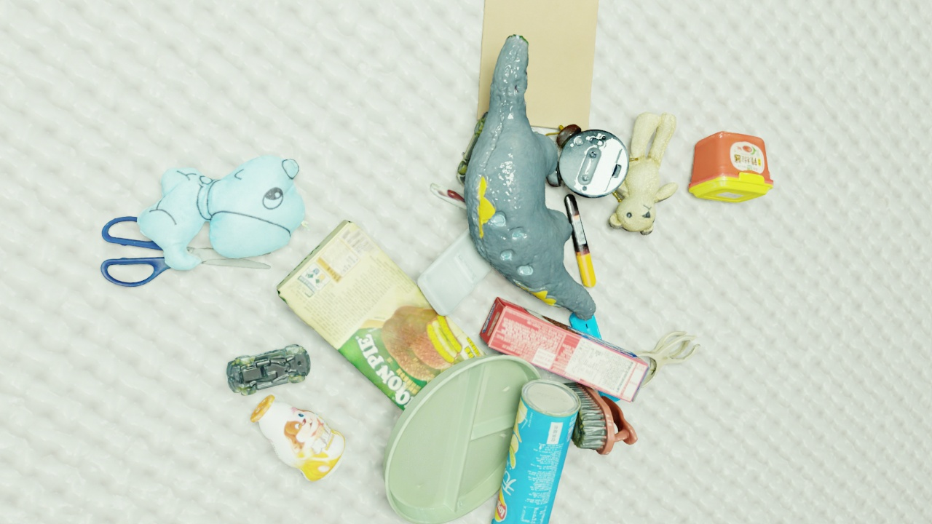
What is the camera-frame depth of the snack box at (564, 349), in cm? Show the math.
Edge pixels: (486, 319), (641, 383)
Physical size across the line of sight ≈ 20.9 cm
Apparent size = sqrt((641 - 486)^2 + (383 - 319)^2) = 168 px
Focal length ≈ 670 px
Distance from the camera = focal length * physical size / apparent size = 670 * 20.9 / 168 = 83.4 cm
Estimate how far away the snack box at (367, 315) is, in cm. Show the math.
Edge pixels: (310, 253), (434, 377)
Physical size across the line of sight ≈ 20.2 cm
Apparent size = sqrt((434 - 310)^2 + (377 - 253)^2) = 175 px
Distance from the camera = focal length * physical size / apparent size = 670 * 20.2 / 175 = 77.3 cm
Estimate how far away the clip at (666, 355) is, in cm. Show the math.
Edge pixels: (642, 381), (698, 345)
Physical size across the line of sight ≈ 9.0 cm
Apparent size = sqrt((698 - 642)^2 + (381 - 345)^2) = 67 px
Distance from the camera = focal length * physical size / apparent size = 670 * 9.0 / 67 = 90.0 cm
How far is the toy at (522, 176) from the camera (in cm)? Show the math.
Edge pixels: (513, 34), (584, 319)
Physical size across the line of sight ≈ 33.5 cm
Apparent size = sqrt((584 - 513)^2 + (319 - 34)^2) = 294 px
Distance from the camera = focal length * physical size / apparent size = 670 * 33.5 / 294 = 76.3 cm
